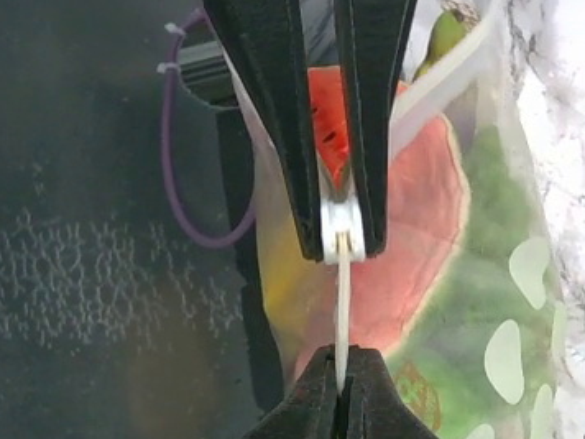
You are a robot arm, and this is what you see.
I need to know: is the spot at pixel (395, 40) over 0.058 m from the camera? yes
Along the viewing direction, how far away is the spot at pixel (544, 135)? 0.472 m
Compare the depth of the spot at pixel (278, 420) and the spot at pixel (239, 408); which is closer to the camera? the spot at pixel (278, 420)
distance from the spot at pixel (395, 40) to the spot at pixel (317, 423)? 0.076 m
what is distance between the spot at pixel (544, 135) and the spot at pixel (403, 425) 0.430 m
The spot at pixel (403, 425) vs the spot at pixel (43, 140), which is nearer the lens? the spot at pixel (403, 425)
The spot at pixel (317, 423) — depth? 0.094 m
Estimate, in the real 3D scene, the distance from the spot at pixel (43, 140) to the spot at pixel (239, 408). 0.290 m
